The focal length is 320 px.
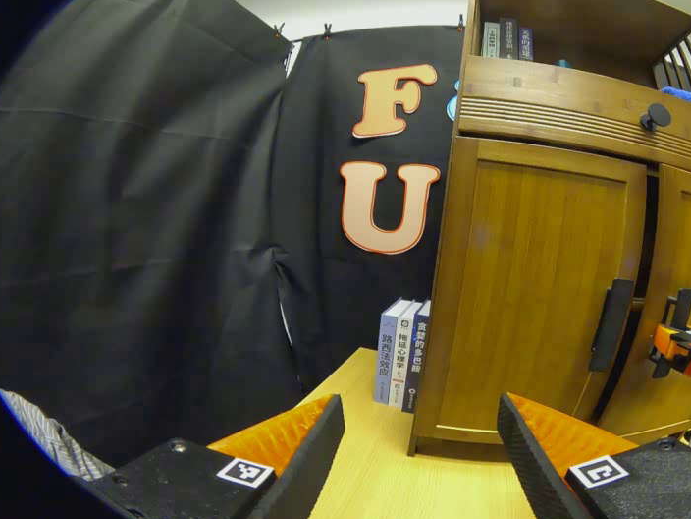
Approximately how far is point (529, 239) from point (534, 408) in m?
0.279

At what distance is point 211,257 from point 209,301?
0.138 meters

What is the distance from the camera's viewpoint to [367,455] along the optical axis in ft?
1.535

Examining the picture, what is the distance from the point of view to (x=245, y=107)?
842 mm

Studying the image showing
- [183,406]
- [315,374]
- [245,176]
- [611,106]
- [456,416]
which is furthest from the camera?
[315,374]

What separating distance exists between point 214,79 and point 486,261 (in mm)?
874

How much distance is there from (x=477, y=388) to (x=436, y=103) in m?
0.882

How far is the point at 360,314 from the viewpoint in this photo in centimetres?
103.0

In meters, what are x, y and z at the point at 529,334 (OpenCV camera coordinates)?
(0.227, 0.113, 0.338)

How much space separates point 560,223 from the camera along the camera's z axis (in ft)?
1.010

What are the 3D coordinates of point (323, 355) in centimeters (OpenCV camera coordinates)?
(-9.5, 39.5, 110.8)

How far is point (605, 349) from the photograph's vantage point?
26.7cm

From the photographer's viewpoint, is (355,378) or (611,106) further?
(355,378)

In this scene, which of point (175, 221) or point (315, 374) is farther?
point (315, 374)

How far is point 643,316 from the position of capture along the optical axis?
248 mm

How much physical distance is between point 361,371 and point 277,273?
44.2 cm

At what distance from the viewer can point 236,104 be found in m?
0.804

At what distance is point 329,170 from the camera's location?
98.8 cm

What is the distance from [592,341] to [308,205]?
2.960 feet

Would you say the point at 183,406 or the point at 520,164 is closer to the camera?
the point at 520,164

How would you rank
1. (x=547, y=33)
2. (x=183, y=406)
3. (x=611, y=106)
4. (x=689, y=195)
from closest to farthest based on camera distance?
(x=689, y=195)
(x=611, y=106)
(x=547, y=33)
(x=183, y=406)

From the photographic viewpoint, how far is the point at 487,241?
34.5 cm

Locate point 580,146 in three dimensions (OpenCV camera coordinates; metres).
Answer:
(0.285, -0.162, 0.286)
